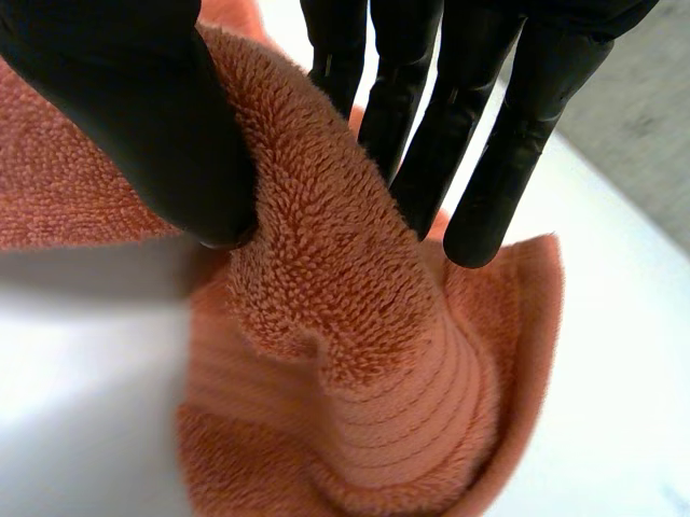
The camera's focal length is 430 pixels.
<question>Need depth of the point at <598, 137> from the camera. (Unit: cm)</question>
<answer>Roughly 54.7 cm.</answer>
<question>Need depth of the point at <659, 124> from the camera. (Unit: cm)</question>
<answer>Looks like 50.1 cm.</answer>
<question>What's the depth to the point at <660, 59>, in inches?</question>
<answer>19.1 in, roughly.</answer>
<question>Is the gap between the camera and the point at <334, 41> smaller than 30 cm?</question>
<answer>Yes.</answer>
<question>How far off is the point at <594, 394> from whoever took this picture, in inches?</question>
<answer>10.2 in from the camera.</answer>
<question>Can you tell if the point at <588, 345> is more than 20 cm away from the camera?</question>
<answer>Yes.</answer>
